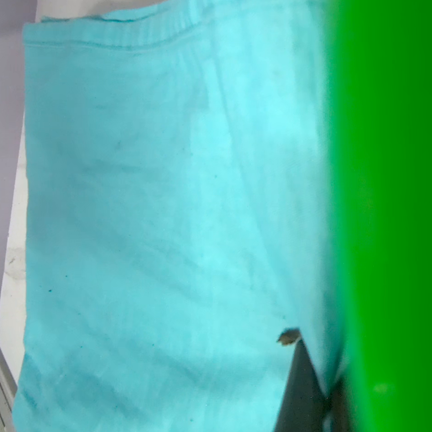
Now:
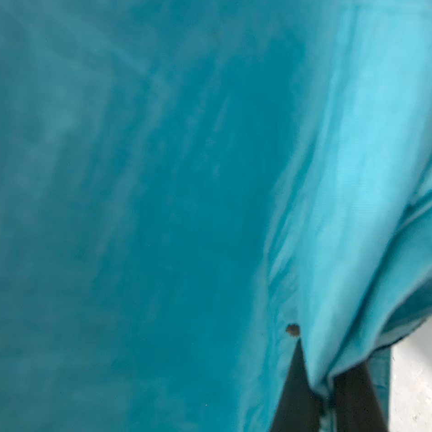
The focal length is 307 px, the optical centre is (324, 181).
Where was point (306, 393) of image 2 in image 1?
on the gripper
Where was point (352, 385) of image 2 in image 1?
on the gripper
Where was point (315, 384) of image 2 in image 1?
on the gripper
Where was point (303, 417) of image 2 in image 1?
on the gripper
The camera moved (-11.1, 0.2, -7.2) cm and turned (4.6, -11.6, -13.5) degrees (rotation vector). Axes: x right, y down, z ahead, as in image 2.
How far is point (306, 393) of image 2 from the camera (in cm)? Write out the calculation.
In image 1: it moves with the camera, so can't triangulate
Estimated depth: about 6.9 cm
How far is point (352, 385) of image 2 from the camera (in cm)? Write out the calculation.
In image 1: it moves with the camera, so can't triangulate
Estimated depth: about 7.0 cm
